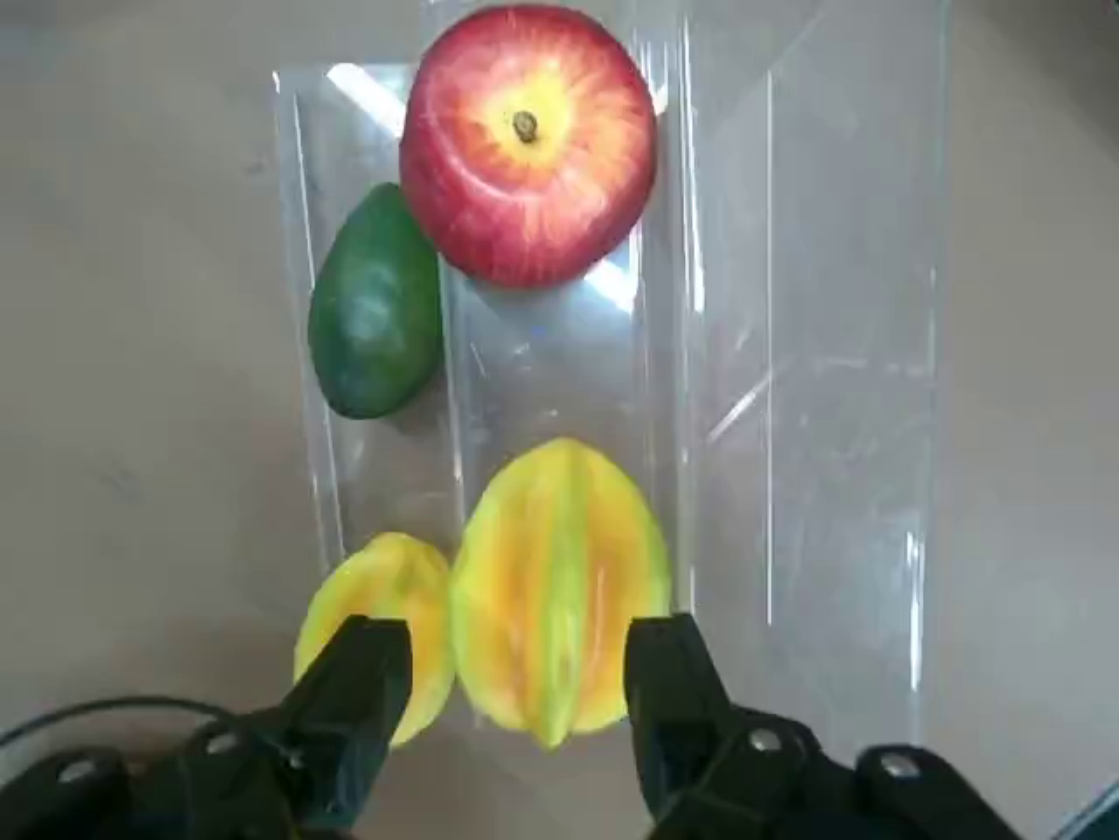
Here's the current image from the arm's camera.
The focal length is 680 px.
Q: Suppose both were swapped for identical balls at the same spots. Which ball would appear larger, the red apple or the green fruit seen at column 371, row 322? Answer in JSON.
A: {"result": "the red apple"}
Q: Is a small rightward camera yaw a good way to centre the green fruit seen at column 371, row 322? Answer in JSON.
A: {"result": "no"}
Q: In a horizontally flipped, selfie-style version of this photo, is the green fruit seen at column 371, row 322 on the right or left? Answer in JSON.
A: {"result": "right"}
